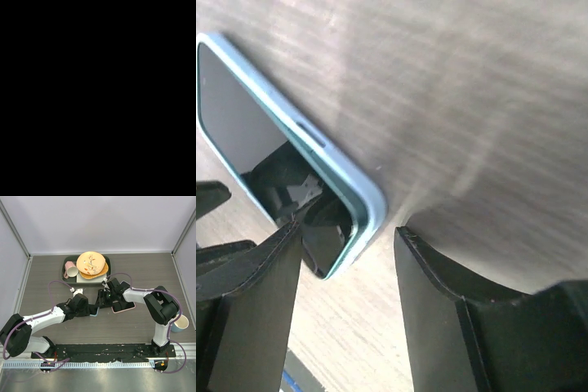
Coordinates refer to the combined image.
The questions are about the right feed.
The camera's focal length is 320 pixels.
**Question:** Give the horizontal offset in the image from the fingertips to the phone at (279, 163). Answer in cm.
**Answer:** left 4

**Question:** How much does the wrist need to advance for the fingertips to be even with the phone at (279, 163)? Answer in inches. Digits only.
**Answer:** 2

